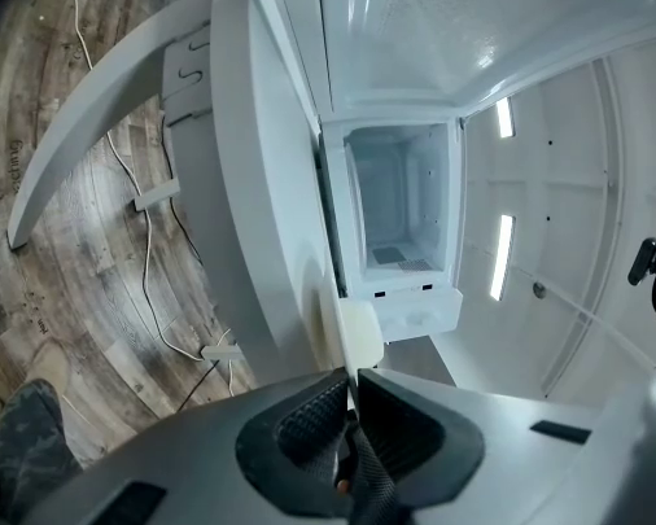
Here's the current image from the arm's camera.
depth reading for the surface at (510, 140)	85.4 inches
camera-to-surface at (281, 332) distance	4.3 inches
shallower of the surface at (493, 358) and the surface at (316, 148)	the surface at (316, 148)
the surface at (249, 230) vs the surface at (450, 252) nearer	the surface at (249, 230)
